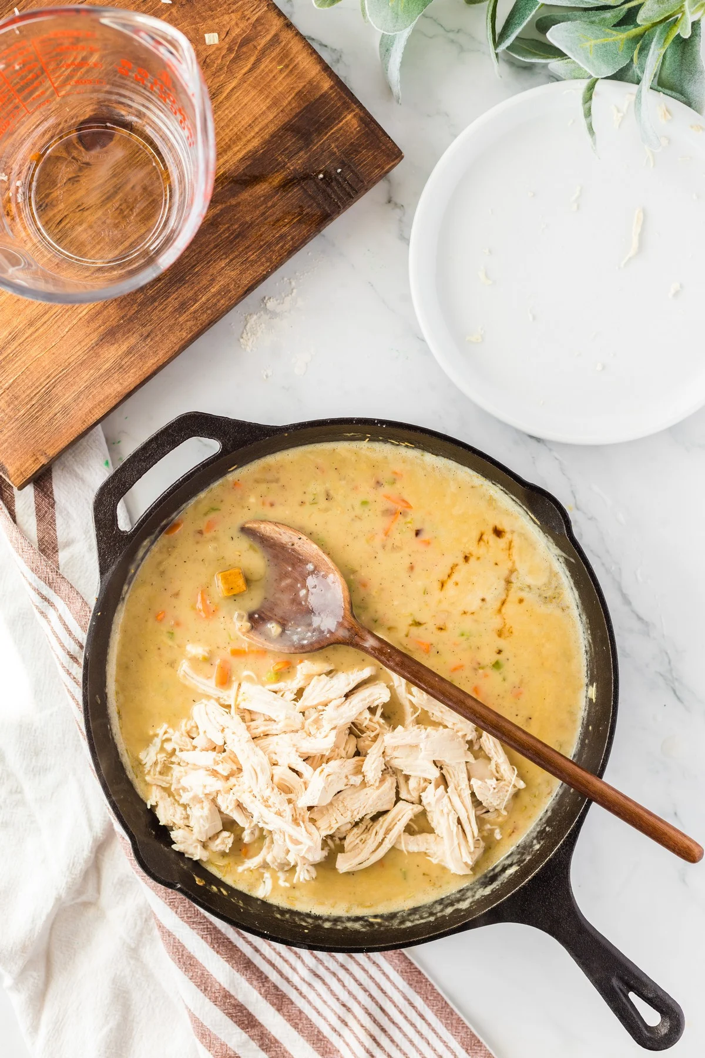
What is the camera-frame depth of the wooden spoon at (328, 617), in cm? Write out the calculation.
Edges: (252, 521), (687, 860)
True span across the line of sight ≈ 33.0 cm
Apparent span = √((687 − 252)² + (860 − 521)²) = 551 px
Focal length ≈ 1660 px
Distance = focal length × true span ÷ apparent span = 1660 × 33.0 ÷ 551 = 99.4 cm
